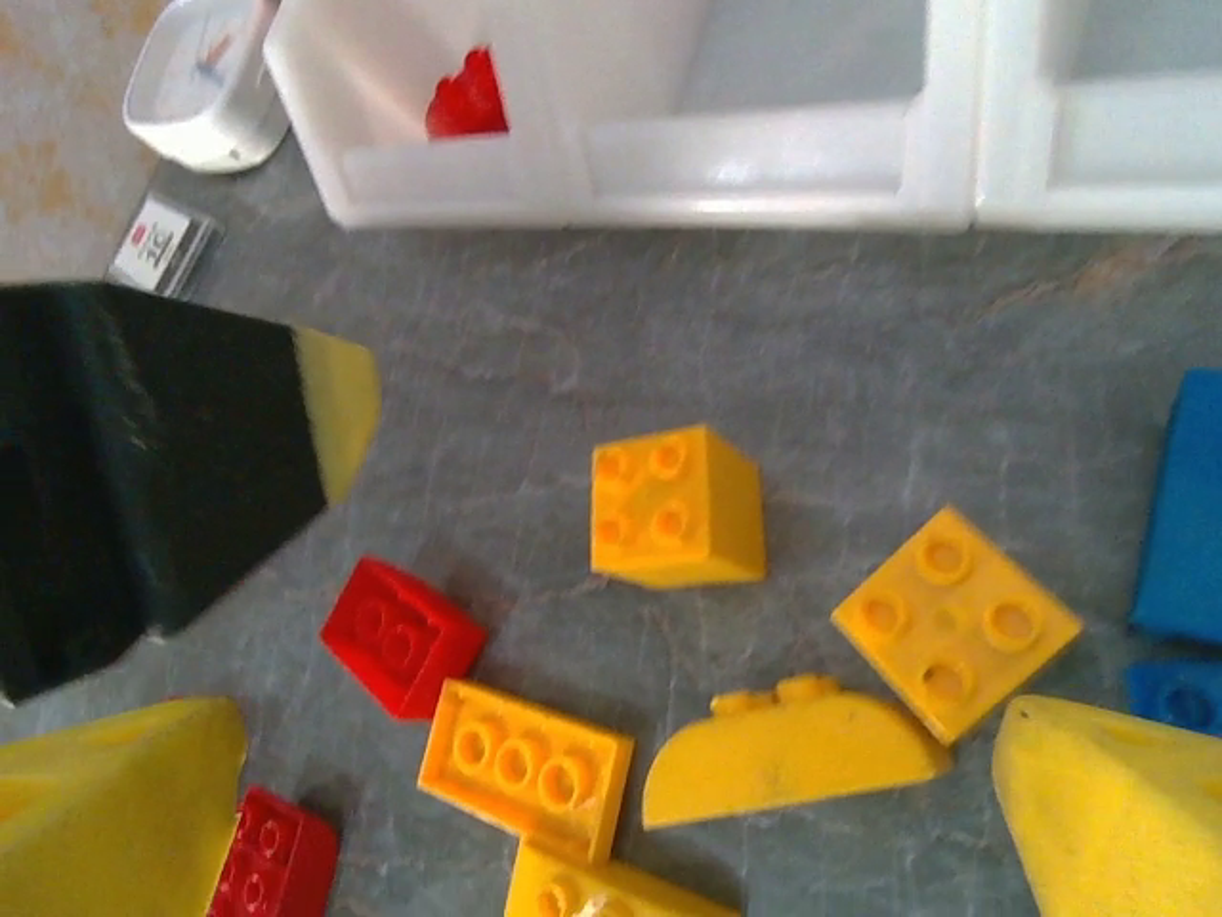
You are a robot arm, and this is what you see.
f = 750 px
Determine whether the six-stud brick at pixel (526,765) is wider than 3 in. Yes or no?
No
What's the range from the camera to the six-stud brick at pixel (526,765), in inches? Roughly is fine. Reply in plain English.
The camera sees the six-stud brick at pixel (526,765) at a depth of 8 in.
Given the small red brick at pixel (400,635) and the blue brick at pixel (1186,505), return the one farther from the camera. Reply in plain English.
Of the small red brick at pixel (400,635) and the blue brick at pixel (1186,505), the camera is farther from the small red brick.
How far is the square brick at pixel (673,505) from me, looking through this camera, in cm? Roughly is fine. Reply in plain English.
The square brick at pixel (673,505) appears at a camera distance of 17 cm.
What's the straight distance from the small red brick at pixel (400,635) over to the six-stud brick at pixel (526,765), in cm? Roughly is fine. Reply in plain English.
The straight-line distance between the small red brick at pixel (400,635) and the six-stud brick at pixel (526,765) is 6 cm.
